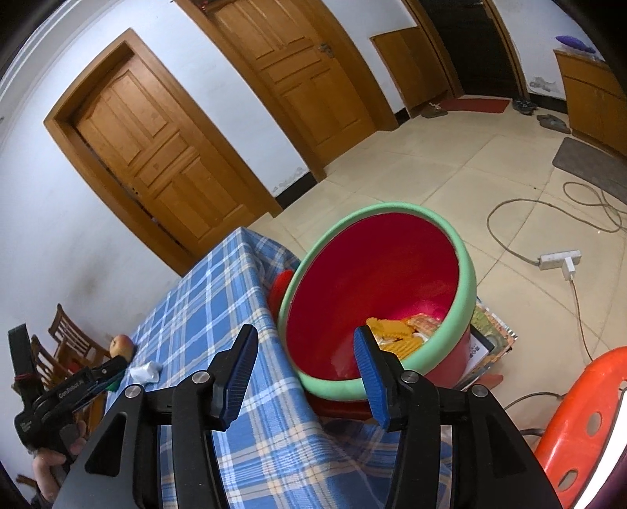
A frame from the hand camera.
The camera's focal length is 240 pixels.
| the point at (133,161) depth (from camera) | 143 cm |
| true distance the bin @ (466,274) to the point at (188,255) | 217 cm |
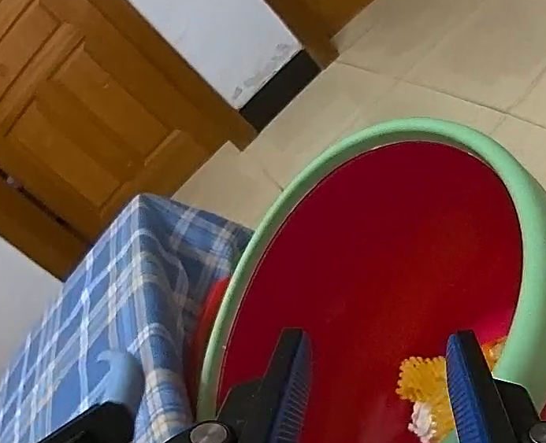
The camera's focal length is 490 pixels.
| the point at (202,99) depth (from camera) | 178 cm |
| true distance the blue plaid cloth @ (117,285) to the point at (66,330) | 10 cm |
